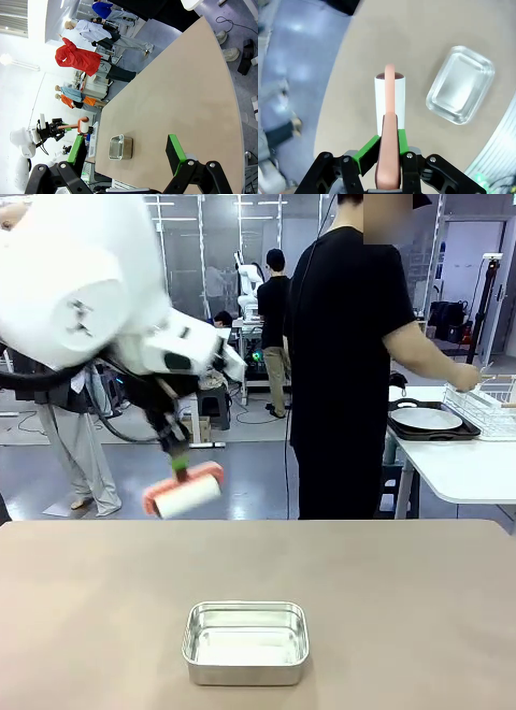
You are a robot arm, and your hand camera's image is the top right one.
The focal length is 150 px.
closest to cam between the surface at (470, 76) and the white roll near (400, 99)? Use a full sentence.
When the surface at (470, 76) and the white roll near (400, 99) are compared by distance to the camera, the closer is the white roll near (400, 99).
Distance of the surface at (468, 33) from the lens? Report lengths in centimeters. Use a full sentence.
The surface at (468, 33) has a depth from the camera of 35.0 cm.
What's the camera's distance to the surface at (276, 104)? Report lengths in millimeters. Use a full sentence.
The camera is separated from the surface at (276, 104) by 2058 mm.
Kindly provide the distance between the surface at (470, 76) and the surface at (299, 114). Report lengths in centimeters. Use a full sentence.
The estimated distance from the surface at (299, 114) to the surface at (470, 76) is 210.4 cm.
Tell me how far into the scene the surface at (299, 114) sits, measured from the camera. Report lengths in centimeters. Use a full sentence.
The camera is separated from the surface at (299, 114) by 183.0 cm.
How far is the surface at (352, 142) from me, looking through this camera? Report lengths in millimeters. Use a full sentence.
The distance from the camera to the surface at (352, 142) is 540 mm.
